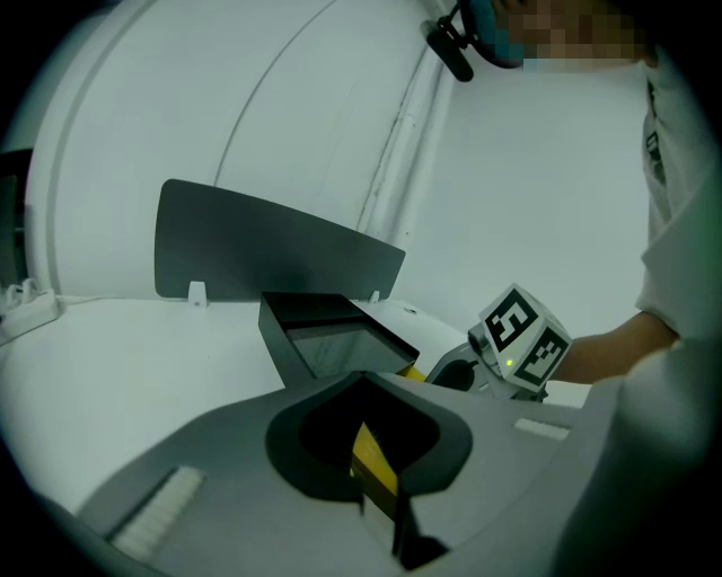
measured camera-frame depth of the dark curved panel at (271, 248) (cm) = 36.7
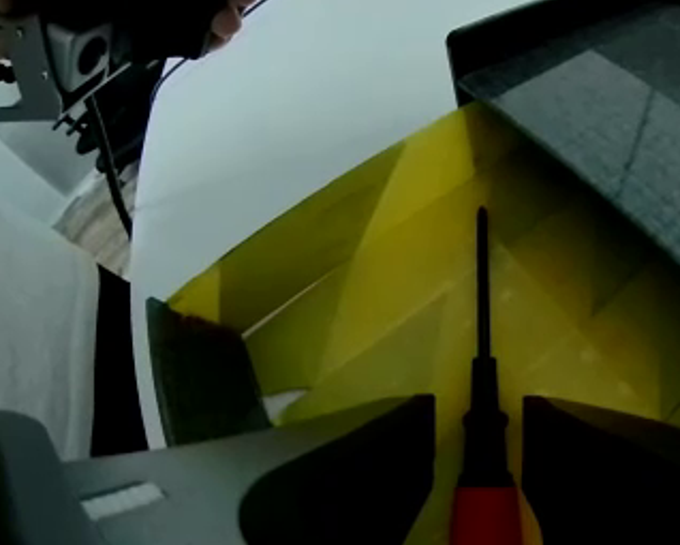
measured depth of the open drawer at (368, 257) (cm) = 15.9
